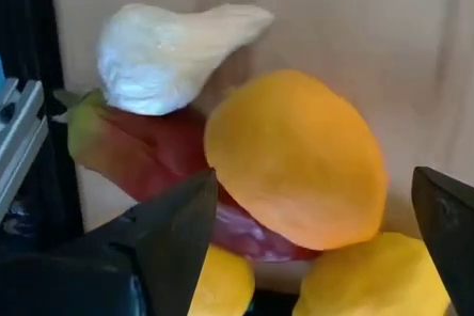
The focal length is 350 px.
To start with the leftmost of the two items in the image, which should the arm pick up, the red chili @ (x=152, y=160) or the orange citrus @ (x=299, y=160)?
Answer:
the red chili
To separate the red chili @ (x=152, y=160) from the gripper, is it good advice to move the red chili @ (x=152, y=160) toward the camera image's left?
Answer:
yes
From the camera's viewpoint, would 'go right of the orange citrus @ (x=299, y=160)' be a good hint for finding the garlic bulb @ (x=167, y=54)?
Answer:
no
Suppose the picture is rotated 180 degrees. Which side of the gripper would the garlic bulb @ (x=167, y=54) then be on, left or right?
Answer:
right
